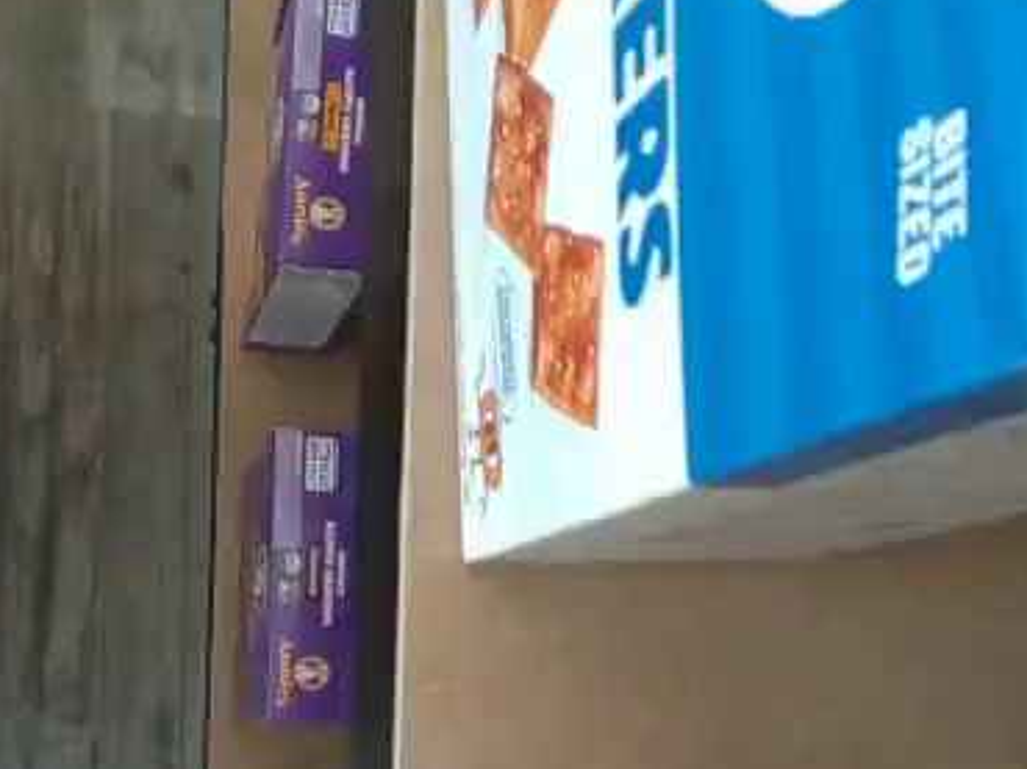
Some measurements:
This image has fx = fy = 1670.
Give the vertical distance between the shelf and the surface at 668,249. about 13.1 cm
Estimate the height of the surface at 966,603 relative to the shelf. about 0.0 cm
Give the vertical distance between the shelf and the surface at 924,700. about 0.0 cm
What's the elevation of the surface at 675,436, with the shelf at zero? about 12.9 cm
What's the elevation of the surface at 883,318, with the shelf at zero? about 18.6 cm
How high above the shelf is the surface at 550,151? about 8.1 cm
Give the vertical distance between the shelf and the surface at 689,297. about 13.6 cm
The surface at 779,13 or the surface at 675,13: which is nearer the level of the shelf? the surface at 675,13
